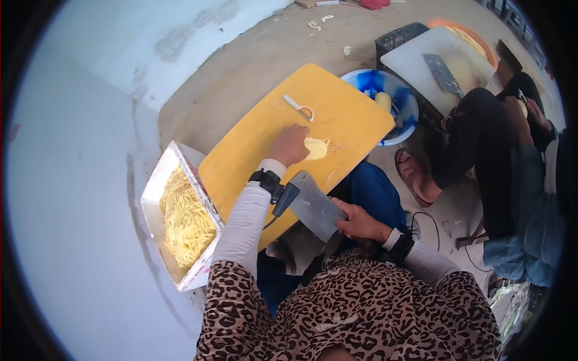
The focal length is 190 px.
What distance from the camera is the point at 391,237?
0.322 metres

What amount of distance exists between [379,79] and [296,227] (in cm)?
74.4

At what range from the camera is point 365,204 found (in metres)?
0.447

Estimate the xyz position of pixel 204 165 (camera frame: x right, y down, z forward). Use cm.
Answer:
(-31.6, -4.0, 63.0)

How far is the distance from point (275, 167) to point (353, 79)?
24.78 inches

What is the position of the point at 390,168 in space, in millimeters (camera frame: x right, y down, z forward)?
(414, -31, 683)

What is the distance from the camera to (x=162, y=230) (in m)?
0.733

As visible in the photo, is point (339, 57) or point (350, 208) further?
point (339, 57)

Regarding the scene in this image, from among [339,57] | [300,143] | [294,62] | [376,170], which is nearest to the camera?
[300,143]

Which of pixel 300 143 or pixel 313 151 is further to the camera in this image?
pixel 313 151

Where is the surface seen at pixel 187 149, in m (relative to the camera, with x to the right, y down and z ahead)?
(-0.510, -0.130, 0.810)

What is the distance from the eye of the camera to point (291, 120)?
55.5 cm

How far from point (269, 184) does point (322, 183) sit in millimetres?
196

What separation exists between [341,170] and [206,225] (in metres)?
0.516

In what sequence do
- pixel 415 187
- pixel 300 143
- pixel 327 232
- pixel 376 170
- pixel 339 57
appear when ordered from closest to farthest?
pixel 300 143 < pixel 327 232 < pixel 376 170 < pixel 415 187 < pixel 339 57

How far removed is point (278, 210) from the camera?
348 millimetres

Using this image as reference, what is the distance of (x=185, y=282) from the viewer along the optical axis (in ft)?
1.863

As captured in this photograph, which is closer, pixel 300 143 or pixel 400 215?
pixel 300 143

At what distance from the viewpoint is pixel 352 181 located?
488mm

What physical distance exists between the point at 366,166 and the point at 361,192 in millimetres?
83

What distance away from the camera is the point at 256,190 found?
0.312 m

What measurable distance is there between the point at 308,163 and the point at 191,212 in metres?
0.494

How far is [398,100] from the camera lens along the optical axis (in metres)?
0.675
